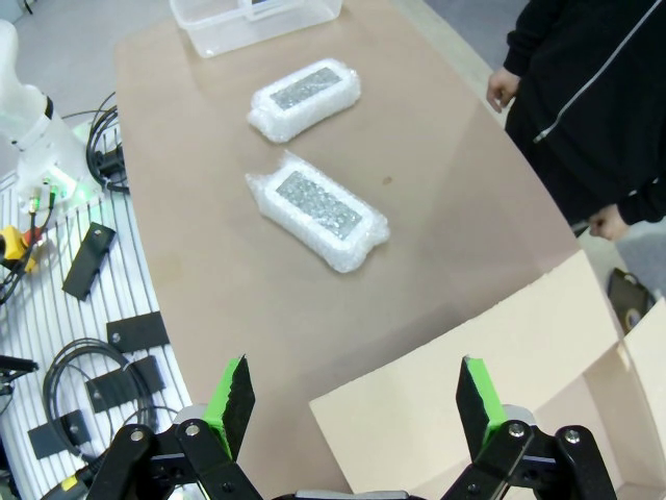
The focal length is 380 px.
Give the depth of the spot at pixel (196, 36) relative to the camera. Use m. about 0.544 m
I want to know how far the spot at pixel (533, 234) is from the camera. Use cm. about 50.5 cm
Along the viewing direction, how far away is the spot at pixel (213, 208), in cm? about 50.8 cm
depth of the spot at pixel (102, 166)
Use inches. about 26.2 in
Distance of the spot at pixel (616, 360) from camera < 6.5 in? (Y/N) N
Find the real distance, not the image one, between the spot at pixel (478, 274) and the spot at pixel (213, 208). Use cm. about 37.5 cm
